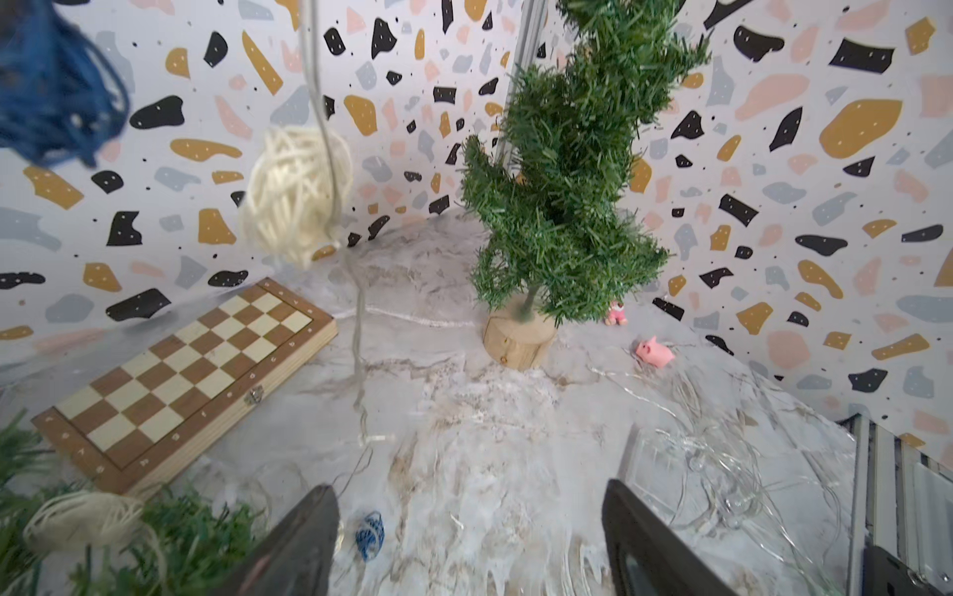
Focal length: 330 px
**Question:** tcp to the chessboard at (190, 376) along the approach axis, how far
**Answer:** about 8.5 inches

**Question:** What's the remaining forward stroke to the small blue ball?
**Answer:** about 4.7 inches

**Question:** As seen by the hand camera, should the hand move up or down to line up on the small blue ball?
**Answer:** down

**Question:** Lateral shift needed to align the end effector with the small blue ball?
**Answer:** left by 3.5 inches

**Question:** Which way must you shift to be aligned with the chessboard: left or right?
**Answer:** left

